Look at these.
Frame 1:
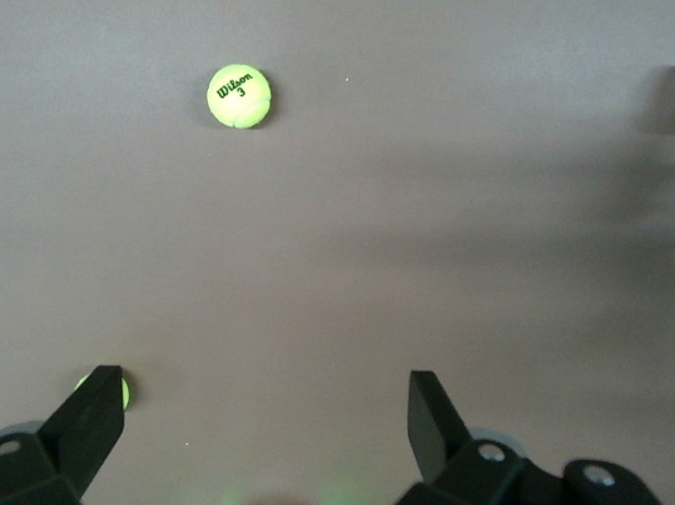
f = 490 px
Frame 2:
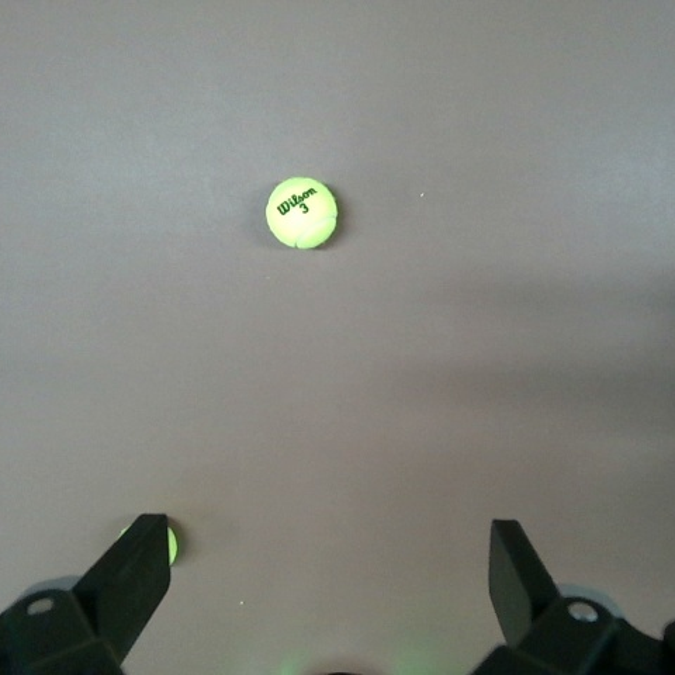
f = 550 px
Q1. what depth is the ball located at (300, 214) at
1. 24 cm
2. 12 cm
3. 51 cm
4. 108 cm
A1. 3

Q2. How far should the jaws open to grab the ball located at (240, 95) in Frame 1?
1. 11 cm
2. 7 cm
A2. 2

